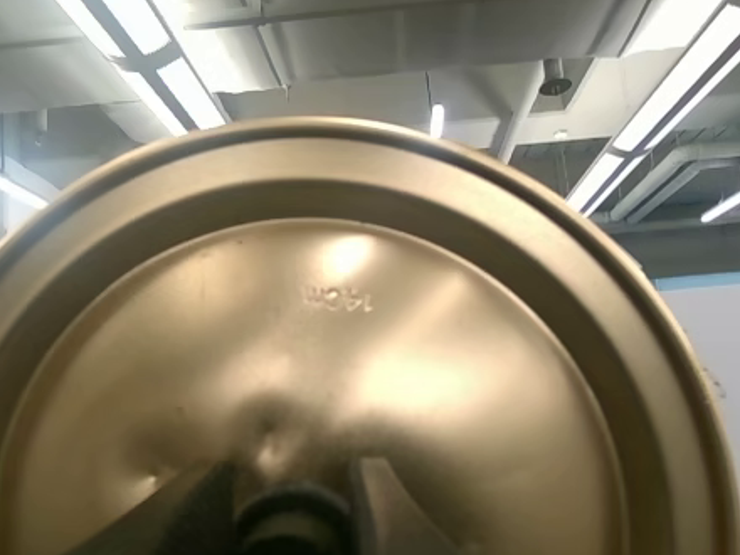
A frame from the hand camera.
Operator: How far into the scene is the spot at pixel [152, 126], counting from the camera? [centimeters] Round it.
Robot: 326 cm.
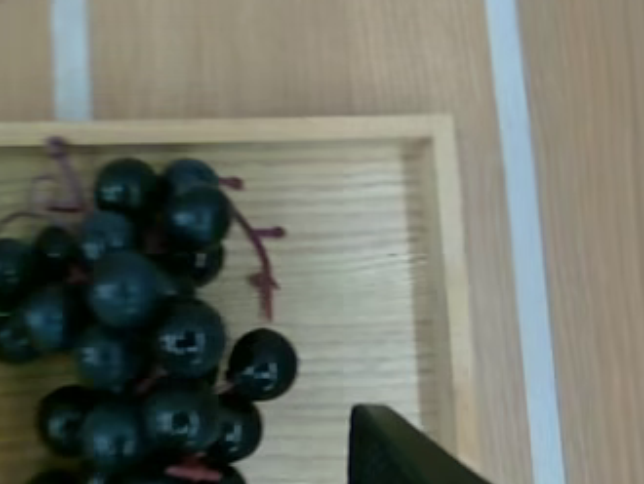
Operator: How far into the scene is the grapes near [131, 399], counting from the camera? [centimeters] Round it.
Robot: 21 cm.
